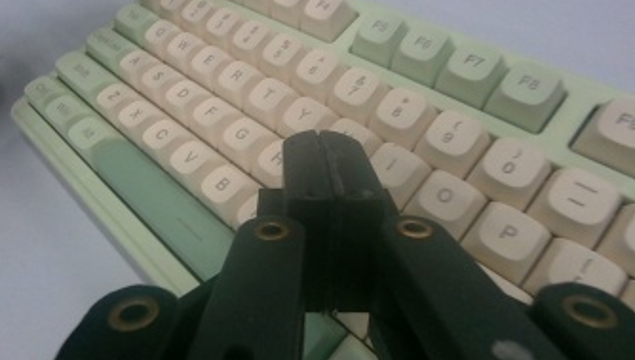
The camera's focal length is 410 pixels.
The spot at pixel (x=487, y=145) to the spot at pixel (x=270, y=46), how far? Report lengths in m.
It's about 0.091 metres.
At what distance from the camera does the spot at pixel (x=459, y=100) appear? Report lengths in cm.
It's about 14.5 centimetres away.
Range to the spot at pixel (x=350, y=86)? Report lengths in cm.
It's roughly 14.8 centimetres from the lens.
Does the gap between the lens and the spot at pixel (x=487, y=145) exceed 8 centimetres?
Yes
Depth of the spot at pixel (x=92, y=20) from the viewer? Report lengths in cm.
Roughly 26.4 centimetres from the viewpoint.
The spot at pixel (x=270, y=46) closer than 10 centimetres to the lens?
No
